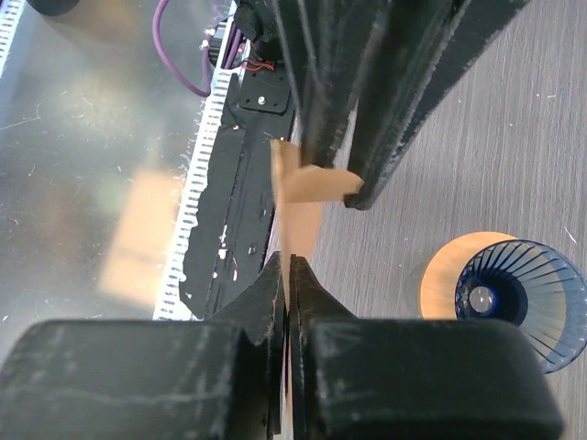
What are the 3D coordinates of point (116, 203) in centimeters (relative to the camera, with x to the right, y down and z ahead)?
(-25.1, -2.3, 50.4)

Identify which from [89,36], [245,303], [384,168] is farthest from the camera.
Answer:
[89,36]

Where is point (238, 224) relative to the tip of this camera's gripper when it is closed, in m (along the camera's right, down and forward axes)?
(-0.074, -0.012, 0.335)

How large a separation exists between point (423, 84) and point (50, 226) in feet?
1.851

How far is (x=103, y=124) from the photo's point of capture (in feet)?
1.721

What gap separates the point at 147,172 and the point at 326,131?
0.460m

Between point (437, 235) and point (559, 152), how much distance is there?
0.635 feet

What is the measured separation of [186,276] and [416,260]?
0.989ft

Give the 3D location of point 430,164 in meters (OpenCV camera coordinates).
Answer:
(0.180, -0.073, 0.474)

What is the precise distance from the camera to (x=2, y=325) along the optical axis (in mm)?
491

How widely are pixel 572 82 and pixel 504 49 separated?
98mm

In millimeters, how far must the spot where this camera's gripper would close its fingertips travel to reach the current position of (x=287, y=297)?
49

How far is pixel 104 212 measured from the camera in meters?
0.503

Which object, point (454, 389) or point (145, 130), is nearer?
point (454, 389)

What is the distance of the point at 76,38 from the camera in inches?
21.75

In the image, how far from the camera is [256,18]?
0.405m

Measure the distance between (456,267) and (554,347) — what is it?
88 millimetres

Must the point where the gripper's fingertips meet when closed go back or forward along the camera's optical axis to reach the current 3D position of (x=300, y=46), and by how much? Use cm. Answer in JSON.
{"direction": "back", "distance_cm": 2.5}

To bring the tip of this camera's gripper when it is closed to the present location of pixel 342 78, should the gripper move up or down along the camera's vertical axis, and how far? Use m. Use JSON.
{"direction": "up", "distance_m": 0.054}

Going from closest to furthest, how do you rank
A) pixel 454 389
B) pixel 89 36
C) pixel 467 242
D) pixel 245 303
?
1. pixel 454 389
2. pixel 245 303
3. pixel 467 242
4. pixel 89 36

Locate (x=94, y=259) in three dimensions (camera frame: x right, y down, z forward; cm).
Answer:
(-27.8, 5.6, 49.4)

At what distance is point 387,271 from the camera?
458 millimetres

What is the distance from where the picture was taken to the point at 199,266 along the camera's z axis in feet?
1.572

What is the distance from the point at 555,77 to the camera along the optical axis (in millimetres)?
478

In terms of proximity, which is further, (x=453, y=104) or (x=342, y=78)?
(x=453, y=104)

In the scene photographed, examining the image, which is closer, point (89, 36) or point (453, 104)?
point (453, 104)

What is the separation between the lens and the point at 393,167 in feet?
0.377
